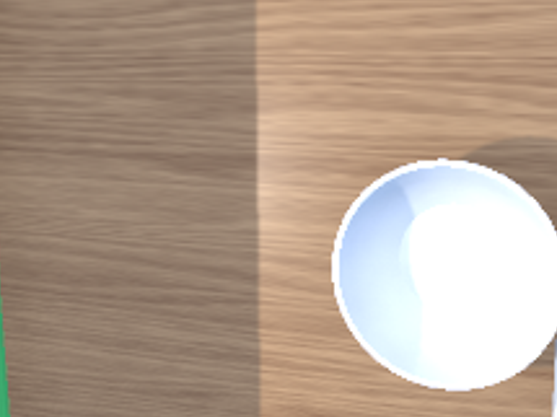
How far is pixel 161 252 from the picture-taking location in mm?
433

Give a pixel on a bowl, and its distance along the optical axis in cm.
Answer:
(449, 275), 35.7 cm

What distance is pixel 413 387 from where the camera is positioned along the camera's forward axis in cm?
38.3

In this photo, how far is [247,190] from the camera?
0.401m

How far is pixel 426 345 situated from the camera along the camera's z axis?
356mm

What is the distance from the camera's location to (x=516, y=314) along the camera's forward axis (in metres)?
0.338
